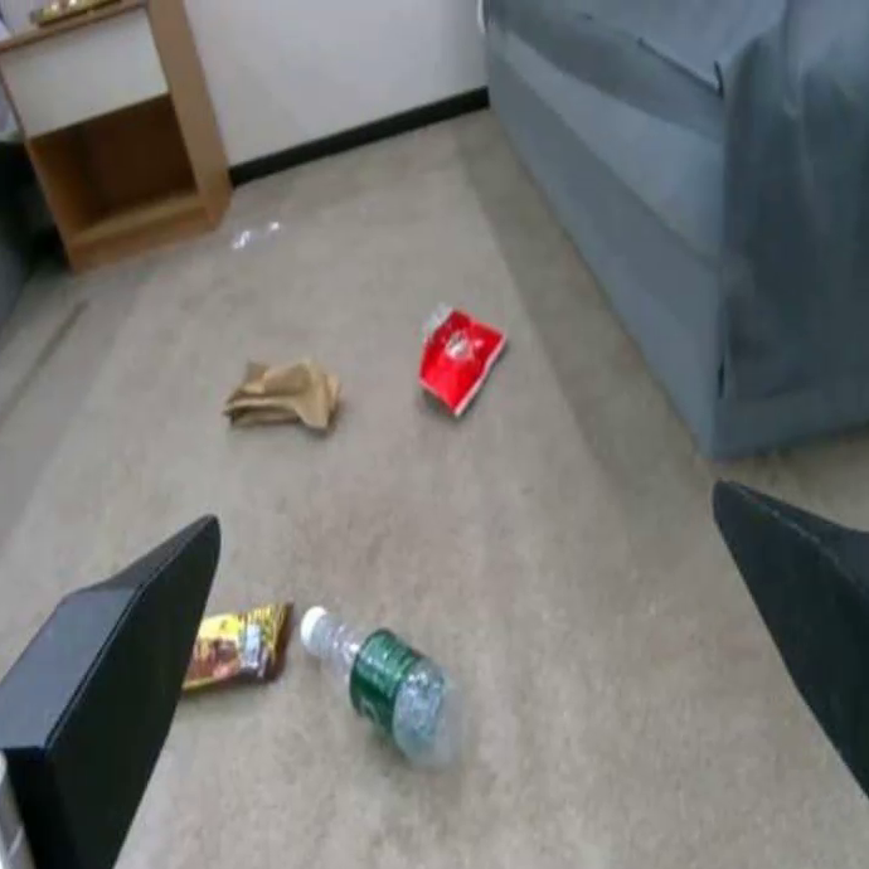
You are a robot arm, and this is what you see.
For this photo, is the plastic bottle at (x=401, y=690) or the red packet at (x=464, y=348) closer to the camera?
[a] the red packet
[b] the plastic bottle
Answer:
[b] the plastic bottle
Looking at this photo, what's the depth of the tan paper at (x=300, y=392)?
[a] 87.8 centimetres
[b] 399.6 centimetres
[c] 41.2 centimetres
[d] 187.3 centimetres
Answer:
[a] 87.8 centimetres
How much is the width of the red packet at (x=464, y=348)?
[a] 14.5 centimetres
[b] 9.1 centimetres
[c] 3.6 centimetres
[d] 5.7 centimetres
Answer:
[b] 9.1 centimetres
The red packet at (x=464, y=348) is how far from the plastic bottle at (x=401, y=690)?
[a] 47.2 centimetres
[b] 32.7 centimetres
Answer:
[a] 47.2 centimetres
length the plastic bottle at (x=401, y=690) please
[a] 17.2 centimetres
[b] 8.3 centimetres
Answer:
[a] 17.2 centimetres
